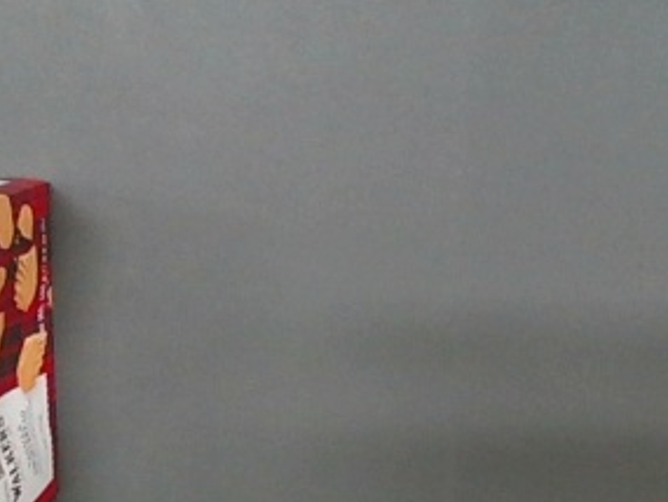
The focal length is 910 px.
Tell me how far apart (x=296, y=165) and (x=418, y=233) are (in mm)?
85

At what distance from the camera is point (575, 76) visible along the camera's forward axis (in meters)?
0.550

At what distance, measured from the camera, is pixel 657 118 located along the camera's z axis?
55.5 cm

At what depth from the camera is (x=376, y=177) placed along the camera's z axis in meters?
0.557

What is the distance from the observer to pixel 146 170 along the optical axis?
55.1 centimetres

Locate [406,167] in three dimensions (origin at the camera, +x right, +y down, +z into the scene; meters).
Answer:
(0.044, -0.050, 0.556)

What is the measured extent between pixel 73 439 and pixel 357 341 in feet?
0.636

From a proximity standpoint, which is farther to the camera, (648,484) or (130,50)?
(648,484)

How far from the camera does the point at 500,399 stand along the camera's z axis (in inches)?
22.87

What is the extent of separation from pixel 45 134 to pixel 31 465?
198 mm

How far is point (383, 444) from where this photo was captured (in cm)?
58.3

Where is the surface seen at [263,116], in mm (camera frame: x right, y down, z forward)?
(-42, -80, 549)

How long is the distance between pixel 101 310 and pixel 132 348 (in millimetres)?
30

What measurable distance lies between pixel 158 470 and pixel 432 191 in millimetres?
251

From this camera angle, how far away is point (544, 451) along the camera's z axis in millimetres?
588

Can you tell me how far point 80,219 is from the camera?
1.823 ft

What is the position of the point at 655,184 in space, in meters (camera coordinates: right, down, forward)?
(0.197, -0.040, 0.562)

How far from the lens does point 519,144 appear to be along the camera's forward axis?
555mm

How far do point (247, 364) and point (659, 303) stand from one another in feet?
0.863

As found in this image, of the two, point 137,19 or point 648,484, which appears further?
point 648,484
